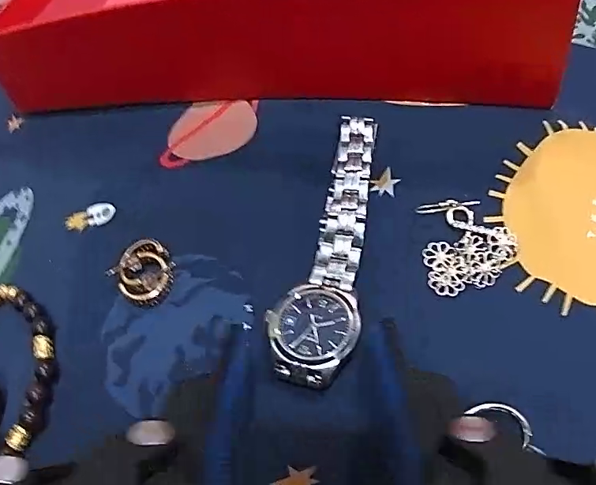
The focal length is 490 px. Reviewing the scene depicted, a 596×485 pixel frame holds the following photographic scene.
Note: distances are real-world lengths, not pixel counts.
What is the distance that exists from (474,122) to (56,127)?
0.591 ft

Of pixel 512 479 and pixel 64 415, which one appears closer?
pixel 512 479

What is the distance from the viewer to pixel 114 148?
0.613 ft

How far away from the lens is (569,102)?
0.157 meters

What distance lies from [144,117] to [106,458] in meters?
0.154

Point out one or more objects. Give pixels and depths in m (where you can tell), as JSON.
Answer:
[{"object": "silver flower-link chain", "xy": [469, 254]}, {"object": "silver watch", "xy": [315, 329], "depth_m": 0.128}, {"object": "red box", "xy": [275, 61], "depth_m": 0.164}, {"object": "small silver ring", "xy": [500, 420]}]

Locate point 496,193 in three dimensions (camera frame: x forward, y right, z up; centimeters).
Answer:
(14.5, 6.3, 1.5)

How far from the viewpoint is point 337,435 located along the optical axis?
11.8 cm

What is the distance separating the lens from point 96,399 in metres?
0.133

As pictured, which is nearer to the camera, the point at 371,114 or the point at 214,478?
the point at 214,478

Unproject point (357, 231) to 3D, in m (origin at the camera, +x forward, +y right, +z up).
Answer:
(0.143, 0.017, 0.003)

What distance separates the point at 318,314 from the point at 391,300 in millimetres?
21

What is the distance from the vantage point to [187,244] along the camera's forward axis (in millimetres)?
156

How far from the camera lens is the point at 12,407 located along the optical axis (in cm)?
13.4

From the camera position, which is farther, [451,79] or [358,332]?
[451,79]

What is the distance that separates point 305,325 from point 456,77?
0.097 metres

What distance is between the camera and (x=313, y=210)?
0.507 ft

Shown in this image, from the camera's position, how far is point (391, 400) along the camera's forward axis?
9.0 centimetres
